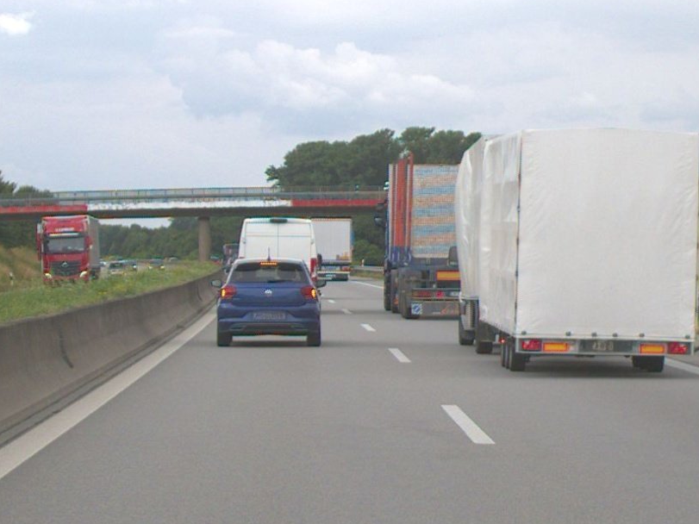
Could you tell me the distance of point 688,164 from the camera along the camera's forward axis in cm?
3480

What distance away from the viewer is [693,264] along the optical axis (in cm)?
3477

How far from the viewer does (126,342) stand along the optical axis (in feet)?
127

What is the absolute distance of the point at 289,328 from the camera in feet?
153

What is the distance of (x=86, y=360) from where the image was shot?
32.2 m

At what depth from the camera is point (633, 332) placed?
34.8 metres

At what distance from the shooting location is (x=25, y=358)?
2635 centimetres
